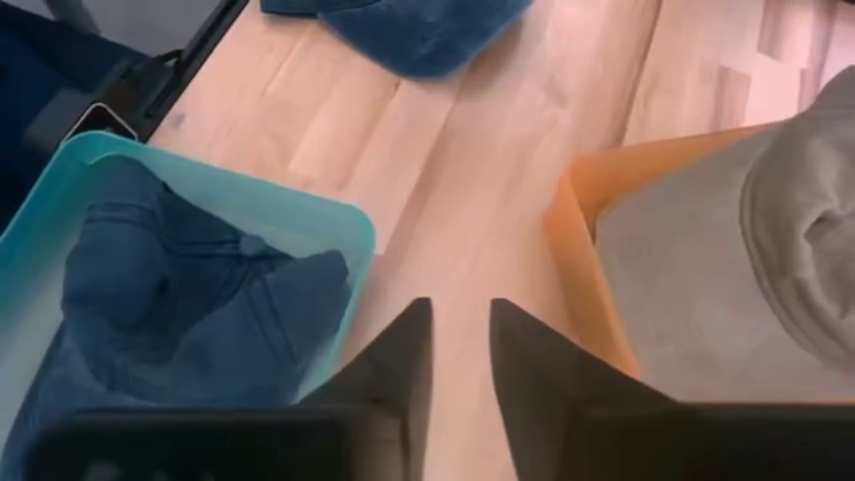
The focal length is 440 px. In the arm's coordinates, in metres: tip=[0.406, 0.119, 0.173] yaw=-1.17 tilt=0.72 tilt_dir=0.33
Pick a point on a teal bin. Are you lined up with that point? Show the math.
Teal bin: at (307, 225)
Where the gripper would land if lowered vertically: (425, 371)
Error right in the image ~ -0.076 m
Error up in the image ~ 0.084 m
Image right, in the arm's axes = (cos(yaw), sin(yaw)) = (cos(-1.17), sin(-1.17)) = (0.390, -0.921)
Image up, in the arm's axes = (-sin(yaw), cos(yaw)) = (0.921, 0.390)
Move = error right * image right + error up * image up = -0.076 * (0.390, -0.921) + 0.084 * (0.921, 0.390) = (0.048, 0.103) m
New position = tip + move = (0.406, 0.119) + (0.048, 0.103) = (0.454, 0.222) m
Distance to move = sqrt(0.048**2 + 0.103**2) = 0.114 m
Lined up (within 0.02 m)? 0.114 >= 0.02, so no
